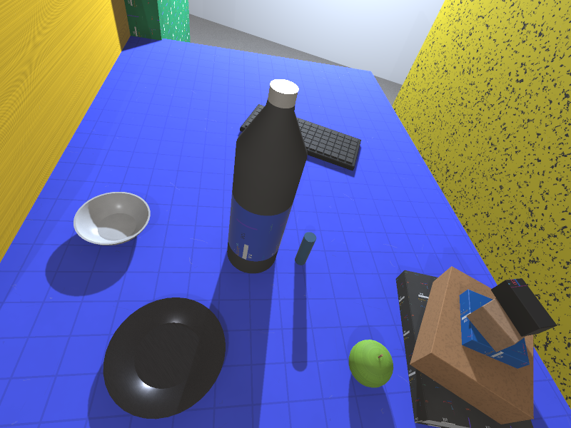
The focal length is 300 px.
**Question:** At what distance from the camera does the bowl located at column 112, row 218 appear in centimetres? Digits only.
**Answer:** 52.7

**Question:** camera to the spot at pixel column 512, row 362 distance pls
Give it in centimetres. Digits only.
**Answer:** 39.1

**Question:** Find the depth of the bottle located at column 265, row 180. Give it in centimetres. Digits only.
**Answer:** 35.2

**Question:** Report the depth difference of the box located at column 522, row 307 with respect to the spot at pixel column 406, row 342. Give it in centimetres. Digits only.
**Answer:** -11.7

